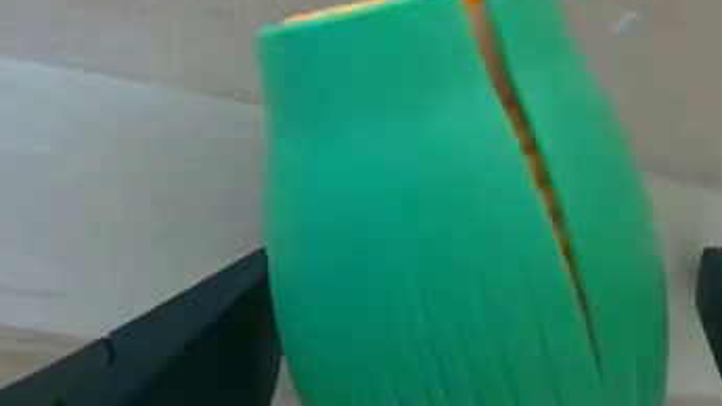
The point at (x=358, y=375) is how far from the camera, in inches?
3.1
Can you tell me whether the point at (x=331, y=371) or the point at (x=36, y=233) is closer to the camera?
point at (x=331, y=371)
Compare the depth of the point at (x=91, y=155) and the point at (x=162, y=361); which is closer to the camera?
point at (x=162, y=361)
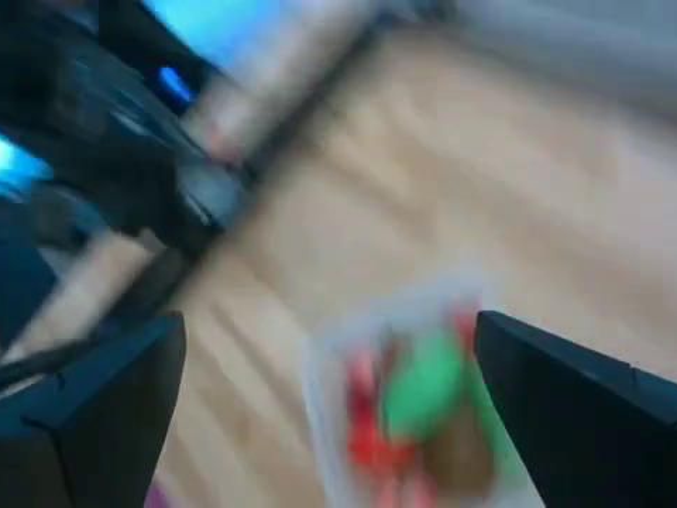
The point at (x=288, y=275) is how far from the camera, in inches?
19.4
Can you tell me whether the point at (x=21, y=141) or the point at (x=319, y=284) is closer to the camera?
point at (x=21, y=141)
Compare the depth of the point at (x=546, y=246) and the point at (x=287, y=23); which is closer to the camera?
point at (x=546, y=246)
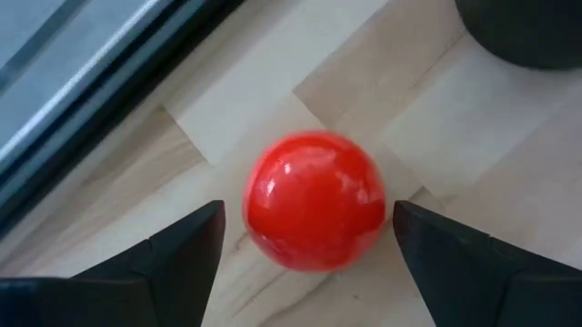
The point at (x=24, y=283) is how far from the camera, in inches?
1.3
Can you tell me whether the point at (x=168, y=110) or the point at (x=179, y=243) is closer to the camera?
point at (x=179, y=243)
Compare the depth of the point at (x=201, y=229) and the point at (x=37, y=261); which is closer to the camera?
point at (x=201, y=229)
